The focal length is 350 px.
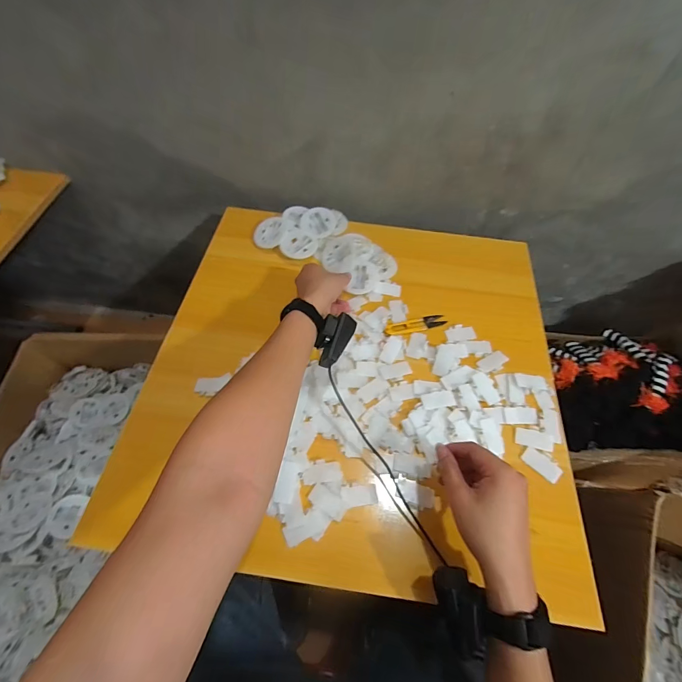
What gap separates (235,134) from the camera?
62.6 cm

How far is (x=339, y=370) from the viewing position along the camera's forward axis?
0.508m

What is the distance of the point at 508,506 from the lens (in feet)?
1.069

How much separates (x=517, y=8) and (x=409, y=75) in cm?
15.1

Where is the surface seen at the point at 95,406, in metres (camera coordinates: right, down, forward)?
(-0.541, 0.145, 0.765)

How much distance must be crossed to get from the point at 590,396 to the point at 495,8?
66.8 cm

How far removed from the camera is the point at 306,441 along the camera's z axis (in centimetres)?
45.6

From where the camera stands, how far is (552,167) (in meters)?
0.597

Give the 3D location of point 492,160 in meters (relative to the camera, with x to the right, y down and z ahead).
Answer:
(0.263, -0.315, 0.603)

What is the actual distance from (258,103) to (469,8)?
0.335 metres

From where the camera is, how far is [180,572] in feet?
0.663

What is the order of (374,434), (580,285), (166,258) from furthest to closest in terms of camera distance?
(166,258) > (580,285) > (374,434)

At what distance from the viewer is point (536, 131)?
556 millimetres

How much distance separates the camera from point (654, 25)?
1.436 ft

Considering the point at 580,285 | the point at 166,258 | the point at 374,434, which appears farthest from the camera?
the point at 166,258

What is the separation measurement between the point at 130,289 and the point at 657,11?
1.262 metres

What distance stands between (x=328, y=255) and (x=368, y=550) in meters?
0.459

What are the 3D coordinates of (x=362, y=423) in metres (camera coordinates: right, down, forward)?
(0.029, 0.114, 0.477)

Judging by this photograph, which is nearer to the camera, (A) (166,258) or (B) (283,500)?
(B) (283,500)

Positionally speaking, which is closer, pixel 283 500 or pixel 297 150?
pixel 283 500

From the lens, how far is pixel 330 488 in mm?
430

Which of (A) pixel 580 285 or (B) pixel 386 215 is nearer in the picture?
(B) pixel 386 215

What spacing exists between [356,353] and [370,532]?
238mm
